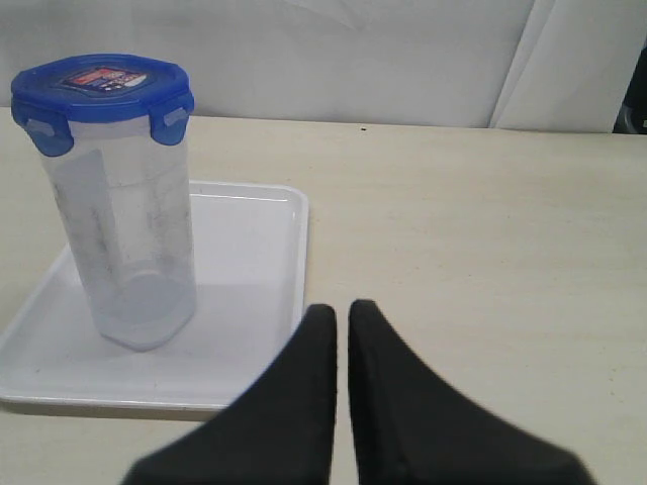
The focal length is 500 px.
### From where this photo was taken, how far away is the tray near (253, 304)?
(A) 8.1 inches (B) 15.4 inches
(B)

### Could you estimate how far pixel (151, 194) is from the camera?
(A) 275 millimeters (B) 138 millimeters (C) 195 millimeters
(A)

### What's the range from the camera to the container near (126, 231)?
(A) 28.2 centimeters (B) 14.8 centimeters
(A)

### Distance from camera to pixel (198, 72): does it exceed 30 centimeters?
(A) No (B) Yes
(B)

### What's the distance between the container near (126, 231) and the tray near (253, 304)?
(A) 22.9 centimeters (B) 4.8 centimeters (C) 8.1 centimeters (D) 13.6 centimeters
(D)

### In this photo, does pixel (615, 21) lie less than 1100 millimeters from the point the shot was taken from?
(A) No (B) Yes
(B)

